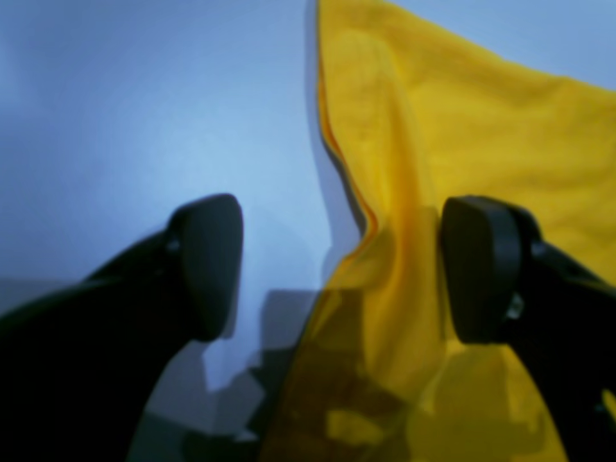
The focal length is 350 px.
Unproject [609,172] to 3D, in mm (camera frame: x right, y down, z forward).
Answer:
(112, -22, 117)

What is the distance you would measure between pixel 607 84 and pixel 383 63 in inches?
3.87

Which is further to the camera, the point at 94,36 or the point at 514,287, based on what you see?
the point at 94,36

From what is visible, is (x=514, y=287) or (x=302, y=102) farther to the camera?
(x=302, y=102)

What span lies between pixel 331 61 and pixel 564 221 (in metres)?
0.099

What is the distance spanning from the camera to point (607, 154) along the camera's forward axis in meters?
0.122

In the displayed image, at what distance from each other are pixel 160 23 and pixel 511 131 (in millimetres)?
127

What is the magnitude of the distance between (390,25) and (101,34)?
0.303ft

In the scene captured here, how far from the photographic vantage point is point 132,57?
0.374 ft

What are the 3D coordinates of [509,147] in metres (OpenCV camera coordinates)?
(0.078, -0.032, 0.127)

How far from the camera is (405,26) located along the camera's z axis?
0.396 ft

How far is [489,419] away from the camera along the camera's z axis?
0.338ft

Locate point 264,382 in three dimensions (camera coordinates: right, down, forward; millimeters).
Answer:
(-14, 51, 118)

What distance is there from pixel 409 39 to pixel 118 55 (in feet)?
0.312

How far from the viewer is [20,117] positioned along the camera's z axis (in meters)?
0.112

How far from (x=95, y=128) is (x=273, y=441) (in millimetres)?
112

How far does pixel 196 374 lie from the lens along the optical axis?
4.62 inches

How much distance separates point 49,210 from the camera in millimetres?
112

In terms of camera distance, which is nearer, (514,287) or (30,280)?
(514,287)

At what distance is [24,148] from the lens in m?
0.112

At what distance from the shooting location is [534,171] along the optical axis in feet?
0.402
